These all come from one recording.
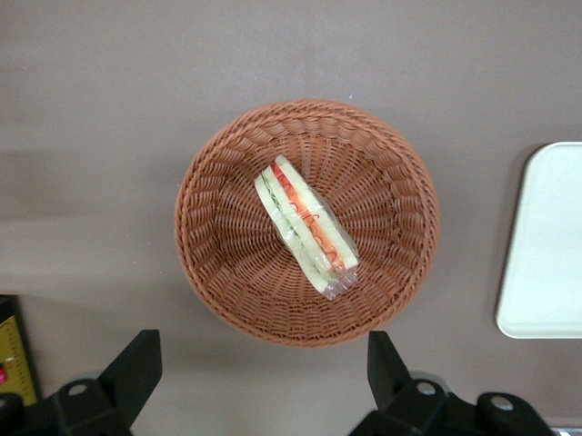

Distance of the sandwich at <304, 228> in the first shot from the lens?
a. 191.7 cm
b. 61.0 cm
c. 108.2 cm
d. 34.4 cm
d
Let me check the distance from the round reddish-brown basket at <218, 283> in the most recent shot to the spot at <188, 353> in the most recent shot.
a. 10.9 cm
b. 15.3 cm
b
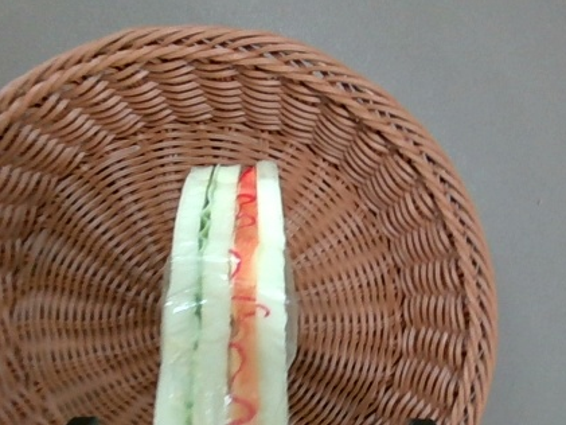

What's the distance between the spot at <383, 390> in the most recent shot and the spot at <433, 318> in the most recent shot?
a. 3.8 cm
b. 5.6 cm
b
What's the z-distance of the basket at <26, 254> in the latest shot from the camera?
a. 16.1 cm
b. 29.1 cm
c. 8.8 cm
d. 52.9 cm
b
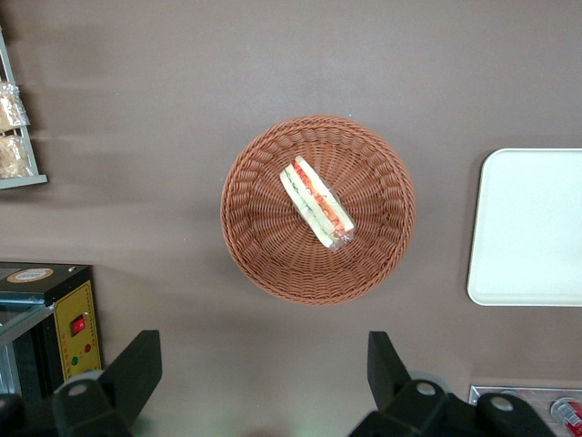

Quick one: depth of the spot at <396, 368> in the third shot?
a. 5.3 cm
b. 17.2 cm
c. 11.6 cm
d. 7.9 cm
c
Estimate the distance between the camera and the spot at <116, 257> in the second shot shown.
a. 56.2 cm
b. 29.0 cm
b
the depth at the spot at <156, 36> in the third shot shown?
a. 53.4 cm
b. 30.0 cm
a
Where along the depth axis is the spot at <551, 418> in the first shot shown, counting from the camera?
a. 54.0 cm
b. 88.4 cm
a
